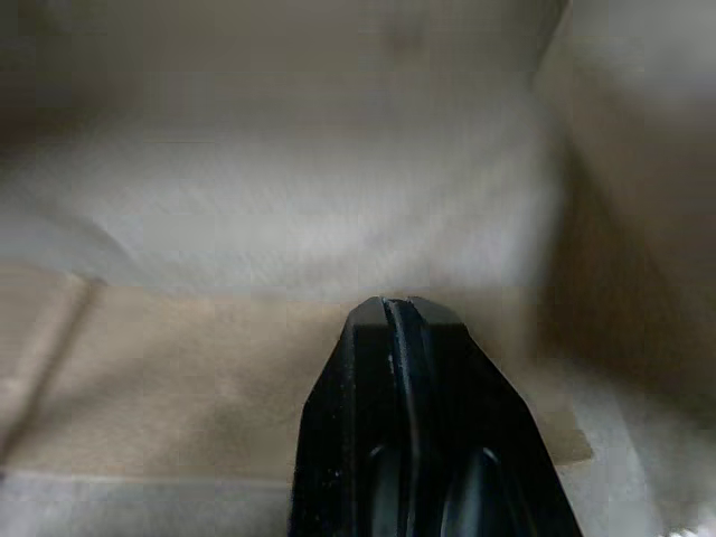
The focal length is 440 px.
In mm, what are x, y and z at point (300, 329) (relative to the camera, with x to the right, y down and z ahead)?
(-13, 15, 107)

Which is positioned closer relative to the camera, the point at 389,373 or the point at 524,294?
the point at 389,373

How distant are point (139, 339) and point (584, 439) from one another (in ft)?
0.334

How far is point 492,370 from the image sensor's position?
0.071 meters

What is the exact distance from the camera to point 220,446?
0.294ft

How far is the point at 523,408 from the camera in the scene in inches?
2.55

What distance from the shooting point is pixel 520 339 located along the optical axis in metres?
0.103

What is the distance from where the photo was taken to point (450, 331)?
0.077 m

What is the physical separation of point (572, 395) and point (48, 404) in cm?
11.5

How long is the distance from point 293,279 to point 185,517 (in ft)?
0.183

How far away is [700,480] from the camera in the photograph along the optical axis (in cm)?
7.9

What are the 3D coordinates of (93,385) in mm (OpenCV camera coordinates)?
(-60, 27, 101)

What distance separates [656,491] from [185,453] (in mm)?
94

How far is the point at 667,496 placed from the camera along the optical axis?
8.3 centimetres

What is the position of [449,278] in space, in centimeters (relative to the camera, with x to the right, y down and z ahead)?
(2.4, 0.2, 11.0)

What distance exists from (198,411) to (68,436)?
27 millimetres

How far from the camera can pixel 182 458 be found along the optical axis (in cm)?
8.8

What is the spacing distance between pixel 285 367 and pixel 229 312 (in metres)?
0.020

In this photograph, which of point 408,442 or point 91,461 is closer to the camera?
point 408,442

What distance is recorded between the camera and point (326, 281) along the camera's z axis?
0.363 feet

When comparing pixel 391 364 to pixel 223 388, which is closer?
pixel 391 364
